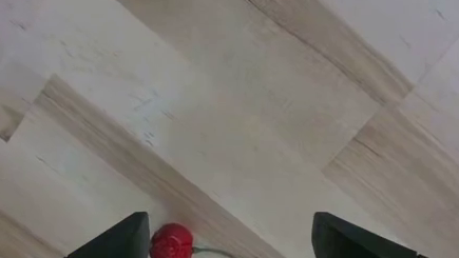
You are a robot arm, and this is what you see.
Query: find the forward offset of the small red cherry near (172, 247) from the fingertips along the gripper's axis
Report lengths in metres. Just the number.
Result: 0.041
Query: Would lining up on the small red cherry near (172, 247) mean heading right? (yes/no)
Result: No.
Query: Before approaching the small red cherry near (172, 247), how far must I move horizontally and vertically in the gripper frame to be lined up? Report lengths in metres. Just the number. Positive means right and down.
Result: -0.027, 0.035
